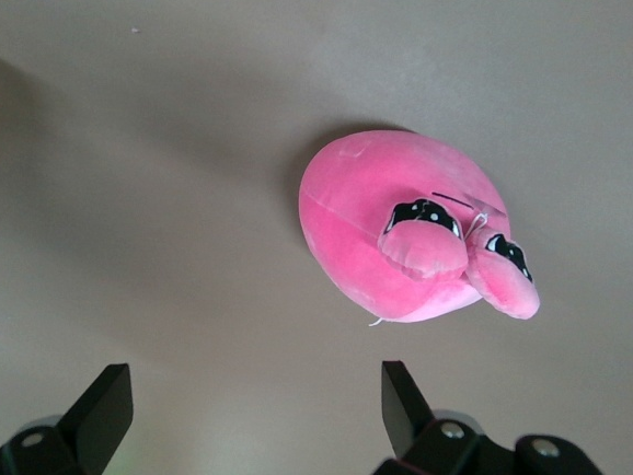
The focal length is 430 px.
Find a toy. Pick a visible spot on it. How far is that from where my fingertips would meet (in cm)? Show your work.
Where the fingertips would meet: pixel (257, 368), depth ≈ 16.4 cm
Toy: pixel (405, 220), depth ≈ 26.1 cm
Ahead = object depth − fingertip depth = 26.1 − 16.4 = 9.7 cm
Right of the fingertips ≈ 8.5 cm
Down from the fingertips ≈ -5.6 cm
Total distance = √(ahead² + right² + down²) = √(9.7² + 8.5² + (-5.6)²) = 14.1 cm
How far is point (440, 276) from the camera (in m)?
0.248
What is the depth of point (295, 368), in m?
0.513
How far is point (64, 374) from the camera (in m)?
0.537
